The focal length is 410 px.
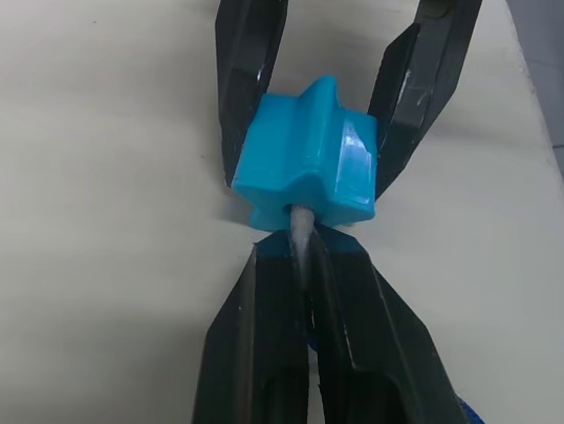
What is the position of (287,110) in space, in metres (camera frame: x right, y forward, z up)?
(0.001, 0.105, 0.026)

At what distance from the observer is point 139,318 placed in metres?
0.095

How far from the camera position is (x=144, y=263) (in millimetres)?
101

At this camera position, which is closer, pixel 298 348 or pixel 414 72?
pixel 298 348

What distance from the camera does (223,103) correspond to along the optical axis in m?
0.103

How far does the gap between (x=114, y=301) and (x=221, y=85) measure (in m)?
0.058

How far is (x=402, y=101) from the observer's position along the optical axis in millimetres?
97

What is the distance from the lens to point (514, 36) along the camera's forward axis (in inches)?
7.28

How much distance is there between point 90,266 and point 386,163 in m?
0.076

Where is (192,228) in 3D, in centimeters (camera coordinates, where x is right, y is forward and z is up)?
(-2.4, 11.0, -0.4)

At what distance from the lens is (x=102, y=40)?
0.138 metres

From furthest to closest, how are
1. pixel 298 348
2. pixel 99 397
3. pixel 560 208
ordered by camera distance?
pixel 560 208 > pixel 99 397 > pixel 298 348

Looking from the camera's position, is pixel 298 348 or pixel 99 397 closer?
pixel 298 348

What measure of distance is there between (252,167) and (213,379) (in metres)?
0.051

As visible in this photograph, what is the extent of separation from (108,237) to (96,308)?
1.8 centimetres

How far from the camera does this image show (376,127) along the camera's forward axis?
0.342ft

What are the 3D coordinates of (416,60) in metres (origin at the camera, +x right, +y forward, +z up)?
(0.032, 0.099, 0.036)

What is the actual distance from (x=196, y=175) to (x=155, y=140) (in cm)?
1.7

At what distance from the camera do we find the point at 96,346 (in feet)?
0.296

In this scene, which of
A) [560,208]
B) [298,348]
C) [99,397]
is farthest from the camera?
[560,208]

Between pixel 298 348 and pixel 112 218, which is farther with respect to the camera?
pixel 112 218

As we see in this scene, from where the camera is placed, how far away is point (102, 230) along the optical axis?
0.104 metres
